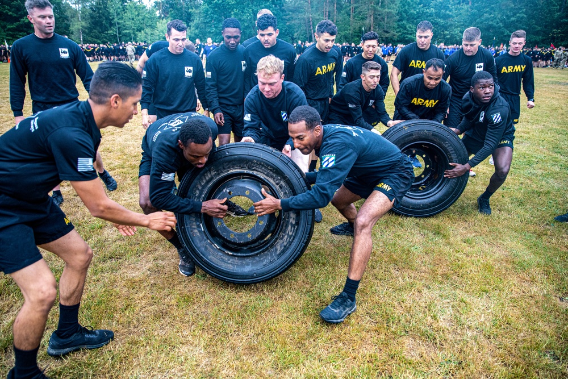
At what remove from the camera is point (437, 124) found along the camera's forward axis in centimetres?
457

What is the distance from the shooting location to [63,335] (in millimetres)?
2613

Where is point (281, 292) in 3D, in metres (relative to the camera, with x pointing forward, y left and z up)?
(3.32, 0.02, -0.98)

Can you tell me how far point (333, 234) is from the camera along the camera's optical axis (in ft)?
14.5

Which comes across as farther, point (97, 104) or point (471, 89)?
point (471, 89)

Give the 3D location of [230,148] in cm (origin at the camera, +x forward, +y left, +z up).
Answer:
(339, 52, 40)

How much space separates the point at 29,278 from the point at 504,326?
3566mm

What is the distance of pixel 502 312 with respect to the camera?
3049 mm

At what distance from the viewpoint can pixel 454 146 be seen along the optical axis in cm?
459

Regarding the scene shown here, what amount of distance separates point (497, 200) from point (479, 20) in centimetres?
4798

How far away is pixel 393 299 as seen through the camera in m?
3.21

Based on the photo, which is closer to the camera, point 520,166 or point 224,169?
point 224,169

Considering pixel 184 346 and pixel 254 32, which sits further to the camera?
pixel 254 32

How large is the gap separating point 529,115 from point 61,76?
12.0 metres

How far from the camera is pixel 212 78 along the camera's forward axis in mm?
5383

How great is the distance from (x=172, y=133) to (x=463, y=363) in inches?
120

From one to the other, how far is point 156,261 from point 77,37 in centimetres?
6421

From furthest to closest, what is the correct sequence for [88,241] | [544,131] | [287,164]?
[544,131]
[88,241]
[287,164]

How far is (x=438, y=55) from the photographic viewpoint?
240 inches

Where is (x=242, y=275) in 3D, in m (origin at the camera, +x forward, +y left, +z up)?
(3.25, 0.39, -0.80)

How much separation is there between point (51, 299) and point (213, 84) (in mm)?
3961

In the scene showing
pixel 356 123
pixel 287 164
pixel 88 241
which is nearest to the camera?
pixel 287 164

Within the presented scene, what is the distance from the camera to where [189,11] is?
63469mm
